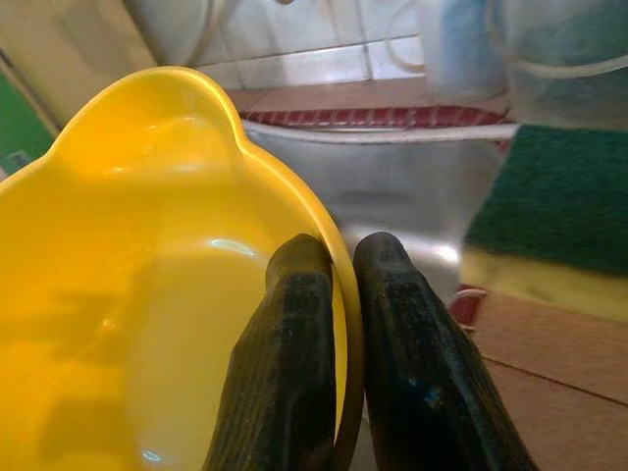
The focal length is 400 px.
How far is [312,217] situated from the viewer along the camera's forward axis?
0.088 m

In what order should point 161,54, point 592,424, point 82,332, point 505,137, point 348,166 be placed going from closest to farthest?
1. point 592,424
2. point 82,332
3. point 505,137
4. point 348,166
5. point 161,54

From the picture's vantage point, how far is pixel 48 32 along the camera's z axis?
424 mm

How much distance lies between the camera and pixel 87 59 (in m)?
0.459

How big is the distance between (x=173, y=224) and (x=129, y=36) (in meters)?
0.465

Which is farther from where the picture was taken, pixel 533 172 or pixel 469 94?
pixel 469 94

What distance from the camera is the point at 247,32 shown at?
447 mm

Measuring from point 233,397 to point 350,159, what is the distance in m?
0.318

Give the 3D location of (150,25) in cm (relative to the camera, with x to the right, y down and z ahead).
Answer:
(-21.7, -27.2, 52.3)

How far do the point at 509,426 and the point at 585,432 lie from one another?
0.095m

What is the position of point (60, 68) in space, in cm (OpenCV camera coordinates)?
(-28.1, -17.9, 43.6)

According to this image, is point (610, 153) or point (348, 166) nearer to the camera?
point (610, 153)

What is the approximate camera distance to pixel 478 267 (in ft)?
0.551

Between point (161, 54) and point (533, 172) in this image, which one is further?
point (161, 54)

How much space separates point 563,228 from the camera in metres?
0.160

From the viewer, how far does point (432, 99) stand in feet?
1.045

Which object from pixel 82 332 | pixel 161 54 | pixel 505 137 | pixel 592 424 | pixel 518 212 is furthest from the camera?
pixel 161 54

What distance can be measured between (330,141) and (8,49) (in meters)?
0.339

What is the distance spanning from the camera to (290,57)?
43.7 cm

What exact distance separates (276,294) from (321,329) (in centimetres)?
1.1

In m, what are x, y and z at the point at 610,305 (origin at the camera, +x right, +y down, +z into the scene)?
(0.105, 0.027, 0.140)

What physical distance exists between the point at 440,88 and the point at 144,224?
248 millimetres

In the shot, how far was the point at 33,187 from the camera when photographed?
0.119m
